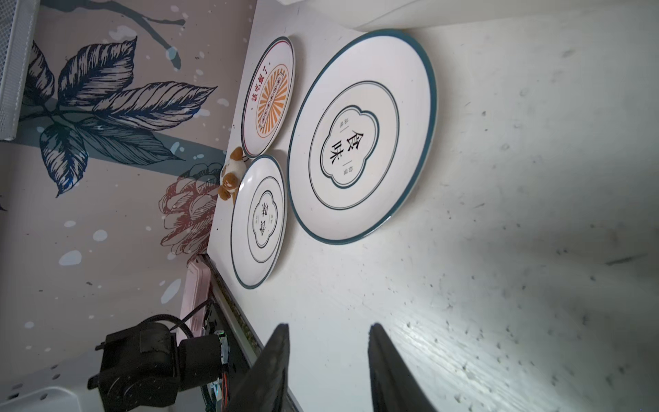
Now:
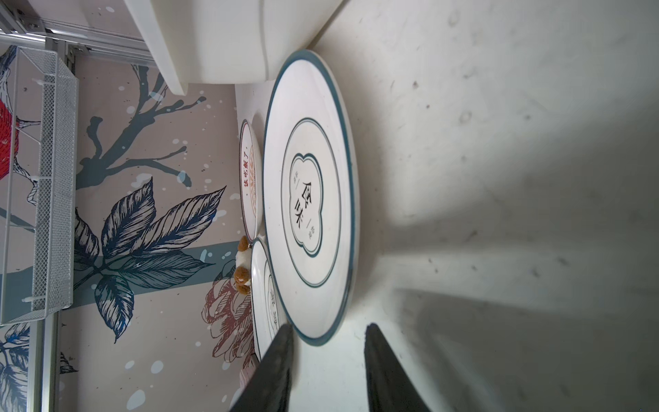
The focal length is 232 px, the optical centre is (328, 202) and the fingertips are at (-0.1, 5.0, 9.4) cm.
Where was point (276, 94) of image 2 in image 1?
[355, 45]
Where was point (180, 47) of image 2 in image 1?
out of view
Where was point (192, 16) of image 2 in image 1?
out of view
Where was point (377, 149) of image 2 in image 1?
[438, 137]
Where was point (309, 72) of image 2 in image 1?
[405, 53]
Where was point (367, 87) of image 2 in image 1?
[448, 93]
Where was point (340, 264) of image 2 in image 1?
[376, 201]
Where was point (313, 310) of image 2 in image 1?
[326, 224]
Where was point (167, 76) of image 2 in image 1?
out of view
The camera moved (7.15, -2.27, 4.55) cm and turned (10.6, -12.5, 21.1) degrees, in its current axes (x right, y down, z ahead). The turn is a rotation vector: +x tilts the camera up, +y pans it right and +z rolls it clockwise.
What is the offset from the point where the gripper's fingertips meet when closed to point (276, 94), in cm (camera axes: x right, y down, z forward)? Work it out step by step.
Same point in image 1: (355, 45)
Lens distortion: small
Corrected for the turn = (355, 45) rotated by (-10.6, 12.5, -21.1) degrees = (354, 90)
Shift in x = 354 − 276 = 78 px
Pixels from centre = 354 − 328 = 26 px
Depth = (focal length × move right − pixels from centre × move ahead) / shift = (232 × 7.15 − 26 × 4.55) / 78 = (1658.8 − 118.3) / 78 = 1540.5 / 78 = 19.8 cm
Right of the camera ≈ -4.4 cm
Down from the camera ≈ -8.6 cm
From the fingertips = (right, down, depth) − fingertips = (-4.4, -8.6, 19.8) − (-0.1, 5.0, 9.4) = (-4.3, -13.6, 10.4) cm
Between the fingers? no
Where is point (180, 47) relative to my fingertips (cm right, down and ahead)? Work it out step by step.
Same point in image 1: out of view, so can't triangulate
Estimated depth ≈ 11.6 cm
Right of the camera ≈ -7.4 cm
Down from the camera ≈ -7.3 cm
From the fingertips = (right, down, depth) − fingertips = (-7.4, -7.3, 11.6) − (-0.1, 5.0, 9.4) = (-7.3, -12.3, 2.2) cm
Between the fingers? no
